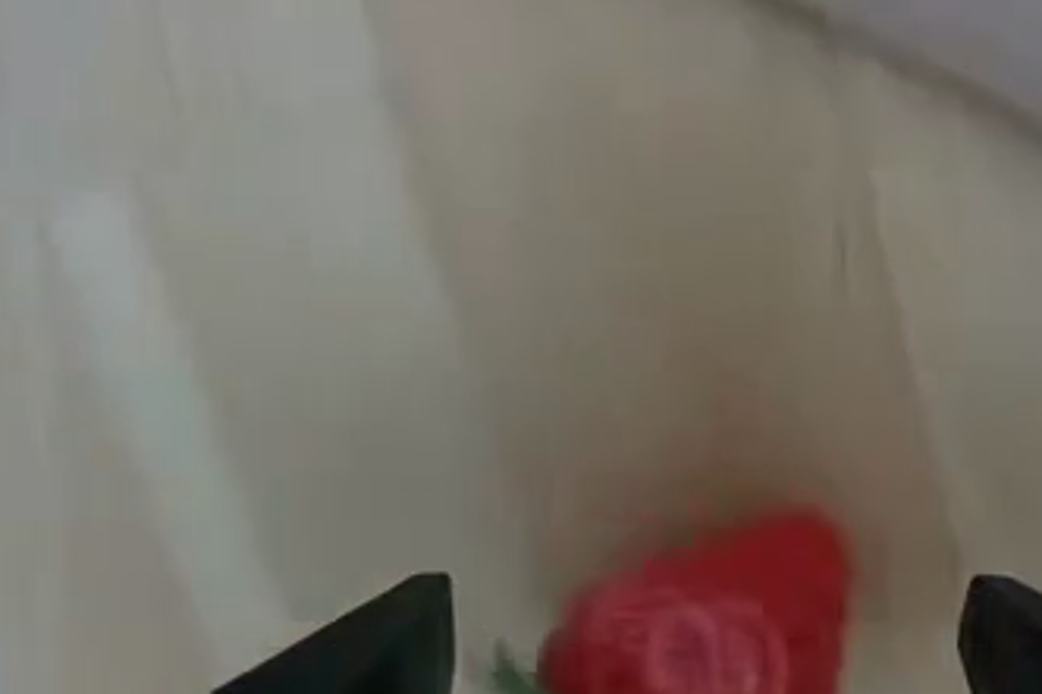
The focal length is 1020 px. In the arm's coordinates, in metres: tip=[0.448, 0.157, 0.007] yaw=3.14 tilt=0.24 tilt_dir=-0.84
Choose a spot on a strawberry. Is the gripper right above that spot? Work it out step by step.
Strawberry: pixel (698, 670)
Where the gripper would land: (714, 620)
Offset right in the picture: about -0.001 m
Offset up in the picture: about -0.003 m
Picture right, in the arm's axes = (cos(yaw), sin(yaw)) = (cos(3.14), sin(3.14)) = (-1.000, 0.002)
Picture up, in the arm's axes = (-sin(yaw), cos(yaw)) = (-0.002, -1.000)
Move = offset right * picture right + offset up * picture up = -0.001 * (-1.000, 0.002) + (-0.003) * (-0.002, -1.000) = (0.001, 0.003) m
Goal = tip + move = (0.448, 0.157) + (0.001, 0.003) = (0.449, 0.160) m
Distance to move = sqrt(0.001^2 + 0.003^2) = 0.003 m
Lined up (within 0.02 m)? 0.003 < 0.02, so yes
